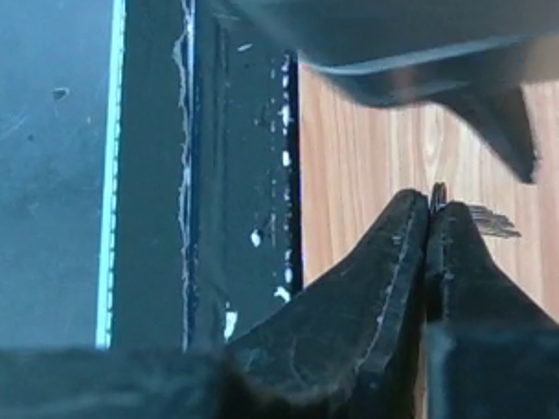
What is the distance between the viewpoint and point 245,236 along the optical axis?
42.0 cm

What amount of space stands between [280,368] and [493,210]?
27.6 cm

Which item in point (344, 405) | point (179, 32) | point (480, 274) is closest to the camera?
point (344, 405)

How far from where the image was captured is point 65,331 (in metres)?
0.487

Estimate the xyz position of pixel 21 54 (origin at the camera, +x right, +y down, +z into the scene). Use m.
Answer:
(-0.163, -0.103, 0.554)

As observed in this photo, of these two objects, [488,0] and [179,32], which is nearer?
[488,0]

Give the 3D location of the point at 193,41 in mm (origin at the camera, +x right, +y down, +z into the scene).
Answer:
(-46, -95, 459)

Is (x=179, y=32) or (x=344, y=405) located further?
(x=179, y=32)

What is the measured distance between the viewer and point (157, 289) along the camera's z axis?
0.448 meters

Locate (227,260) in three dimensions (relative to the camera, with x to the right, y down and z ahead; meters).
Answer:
(-0.024, 0.025, 0.425)

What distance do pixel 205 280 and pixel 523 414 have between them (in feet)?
1.317

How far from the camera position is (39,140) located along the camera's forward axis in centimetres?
52.8

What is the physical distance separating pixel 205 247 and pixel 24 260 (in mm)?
139

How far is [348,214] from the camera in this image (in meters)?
0.383

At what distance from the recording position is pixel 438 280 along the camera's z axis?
10.1cm

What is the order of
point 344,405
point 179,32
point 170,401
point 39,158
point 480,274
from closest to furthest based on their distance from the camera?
1. point 170,401
2. point 344,405
3. point 480,274
4. point 179,32
5. point 39,158

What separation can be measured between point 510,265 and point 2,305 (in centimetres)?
32.3

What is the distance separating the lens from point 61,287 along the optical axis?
49.5 cm

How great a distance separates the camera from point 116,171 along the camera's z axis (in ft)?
1.579

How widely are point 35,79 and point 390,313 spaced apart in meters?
0.487

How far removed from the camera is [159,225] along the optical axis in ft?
1.491

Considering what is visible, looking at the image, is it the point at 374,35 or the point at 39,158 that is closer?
the point at 374,35

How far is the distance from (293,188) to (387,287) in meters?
0.311
